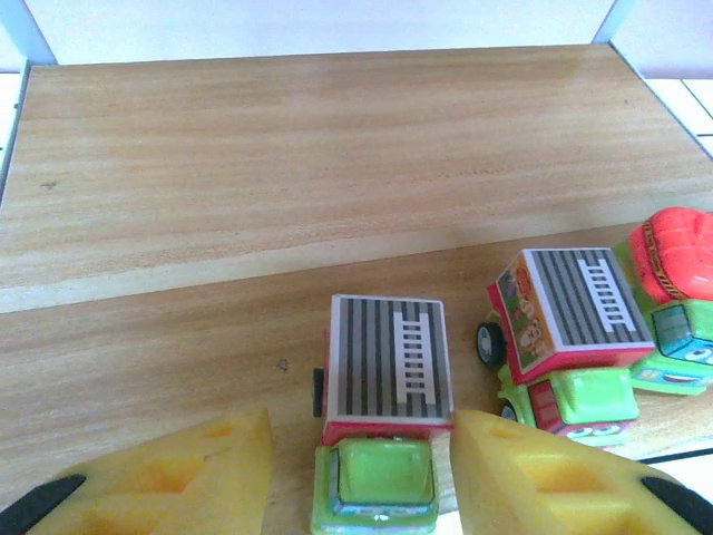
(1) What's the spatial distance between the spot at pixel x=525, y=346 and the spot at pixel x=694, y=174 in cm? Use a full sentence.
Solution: As the crow flies, the spot at pixel x=525, y=346 to the spot at pixel x=694, y=174 is 15.0 centimeters.
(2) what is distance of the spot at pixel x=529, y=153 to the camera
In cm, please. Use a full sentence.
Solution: The scene depth at the spot at pixel x=529, y=153 is 18.9 centimeters.
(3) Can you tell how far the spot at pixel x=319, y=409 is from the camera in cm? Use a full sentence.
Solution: The spot at pixel x=319, y=409 is at a depth of 12.0 centimeters.
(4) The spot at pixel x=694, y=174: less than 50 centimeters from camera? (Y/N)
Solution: Y
